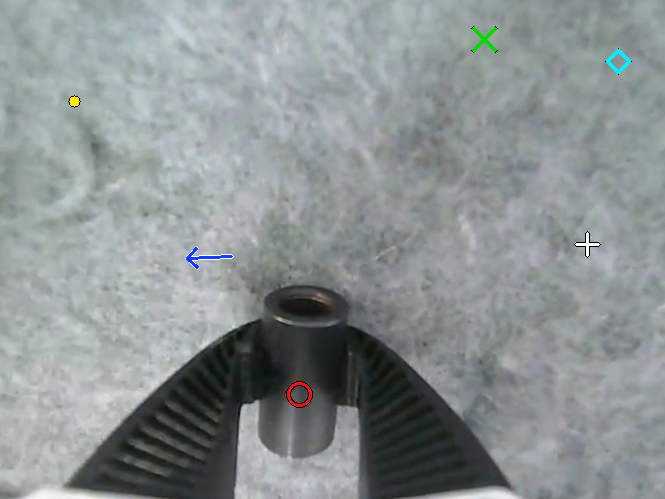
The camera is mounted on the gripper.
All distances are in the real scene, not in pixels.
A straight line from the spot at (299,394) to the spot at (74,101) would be 7.6 cm long.
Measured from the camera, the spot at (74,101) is 10.9 cm away.
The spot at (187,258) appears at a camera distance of 11.8 cm.
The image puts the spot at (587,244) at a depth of 11.3 cm.
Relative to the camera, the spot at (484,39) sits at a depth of 10.3 cm.
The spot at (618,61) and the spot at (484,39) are 2.7 cm apart.
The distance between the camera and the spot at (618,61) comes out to 10.3 cm.
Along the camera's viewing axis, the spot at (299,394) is 10.8 cm out.
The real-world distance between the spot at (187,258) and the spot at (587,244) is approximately 8.9 cm.
